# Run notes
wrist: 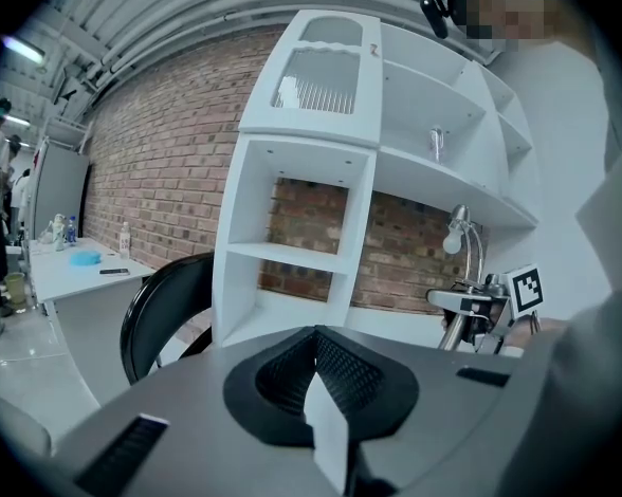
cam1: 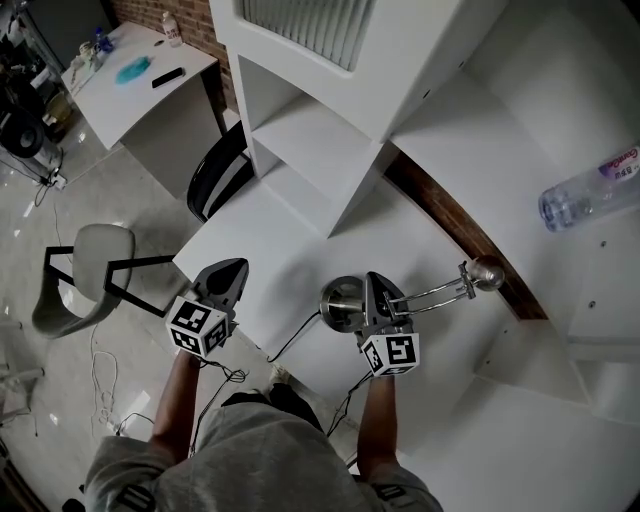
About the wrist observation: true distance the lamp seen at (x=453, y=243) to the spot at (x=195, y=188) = 0.968 m
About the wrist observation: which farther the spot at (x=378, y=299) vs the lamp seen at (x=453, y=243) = The spot at (x=378, y=299)
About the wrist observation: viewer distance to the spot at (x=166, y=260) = 0.637 m
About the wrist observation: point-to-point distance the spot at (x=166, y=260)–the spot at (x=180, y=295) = 0.616 m
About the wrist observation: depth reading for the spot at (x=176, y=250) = 0.630 m
